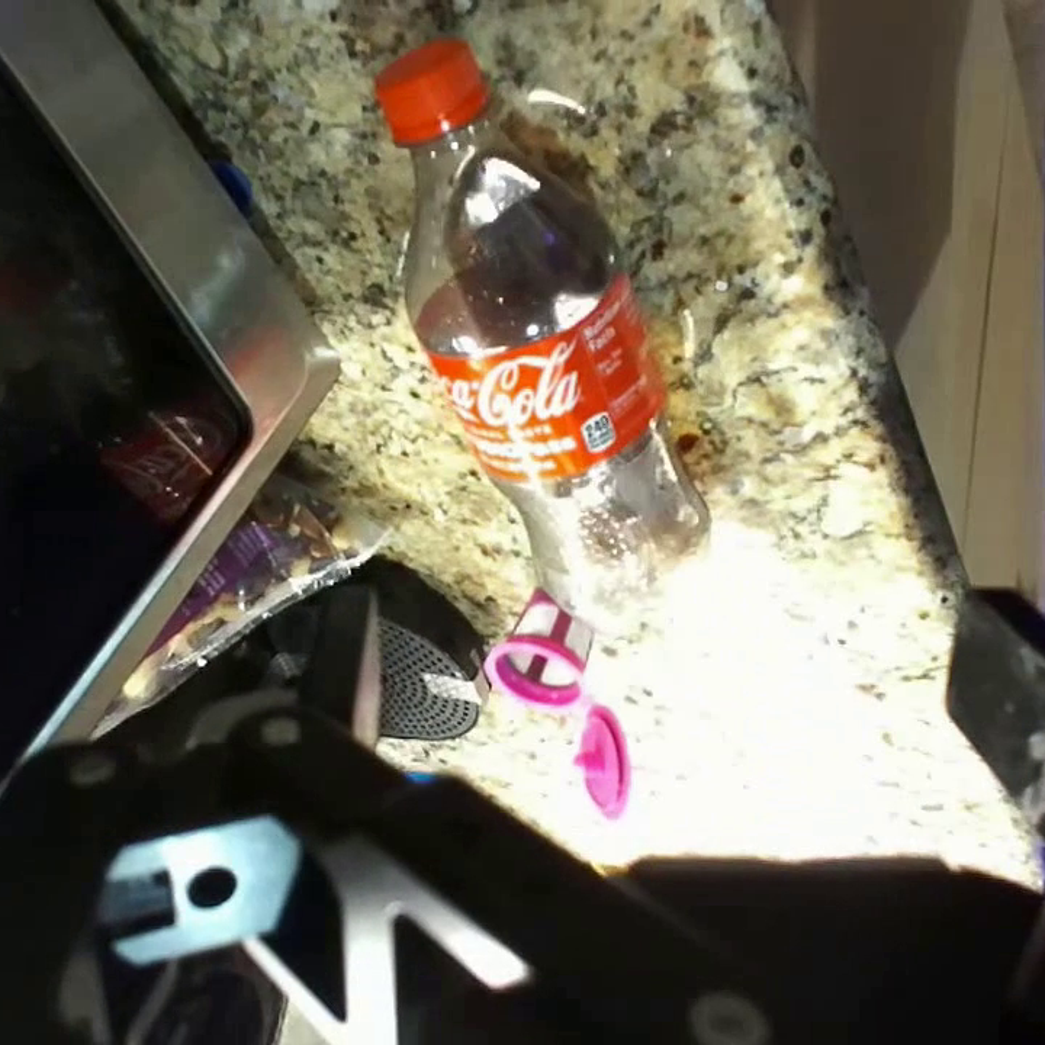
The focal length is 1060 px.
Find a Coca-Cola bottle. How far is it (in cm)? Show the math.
Pixel: (543, 354)
Endpoints: (435, 375), (632, 285)
Apparent span = √((632 - 435)² + (375 - 285)²) = 217 px
Actual span ≈ 6.8 cm
Depth = focal length · actual span / apparent span = 1060 · 6.8 / 217 = 33.2 cm
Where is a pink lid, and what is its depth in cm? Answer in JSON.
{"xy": [607, 761], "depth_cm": 47.5}
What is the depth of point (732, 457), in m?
0.416
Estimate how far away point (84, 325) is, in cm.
32.9
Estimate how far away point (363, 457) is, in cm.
49.8
